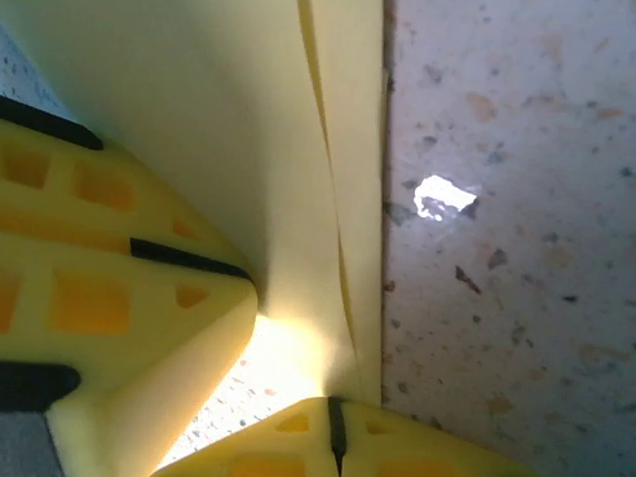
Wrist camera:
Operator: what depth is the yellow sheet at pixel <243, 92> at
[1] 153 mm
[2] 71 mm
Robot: [2]
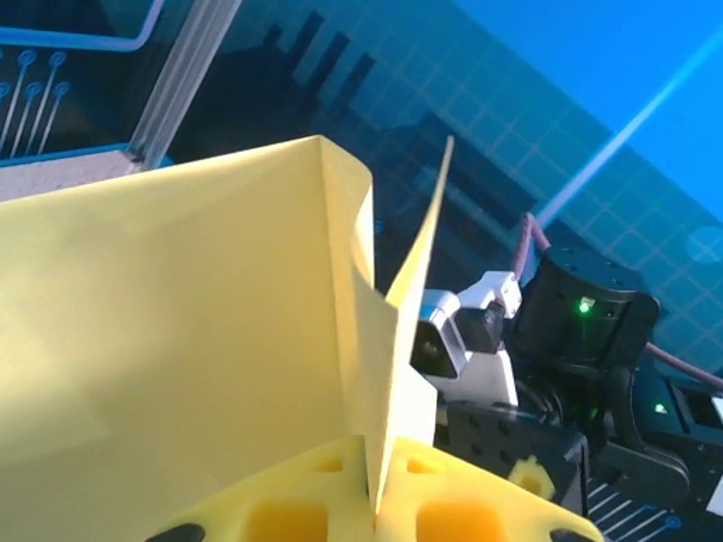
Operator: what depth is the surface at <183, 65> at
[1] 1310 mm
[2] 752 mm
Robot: [2]
